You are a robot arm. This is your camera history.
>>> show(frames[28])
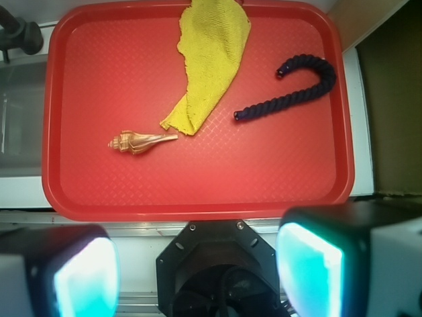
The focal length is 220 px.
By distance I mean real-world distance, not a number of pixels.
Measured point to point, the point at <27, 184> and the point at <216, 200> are 27.0 centimeters apart.
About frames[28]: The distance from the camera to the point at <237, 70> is 30.0 centimeters.
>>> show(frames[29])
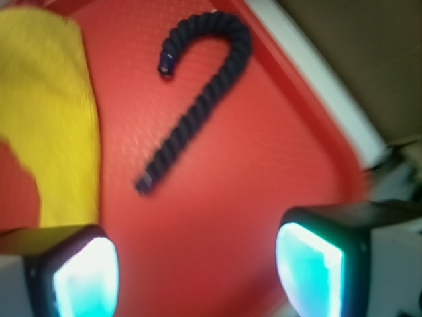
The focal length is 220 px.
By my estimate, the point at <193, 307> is 16.2 centimeters from the camera.
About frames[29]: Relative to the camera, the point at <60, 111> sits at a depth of 14.9 centimeters.
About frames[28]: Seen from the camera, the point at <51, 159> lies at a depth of 27.3 centimeters.
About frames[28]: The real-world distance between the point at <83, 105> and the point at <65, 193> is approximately 12.3 centimeters.
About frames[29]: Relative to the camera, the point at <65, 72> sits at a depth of 14.8 centimeters.
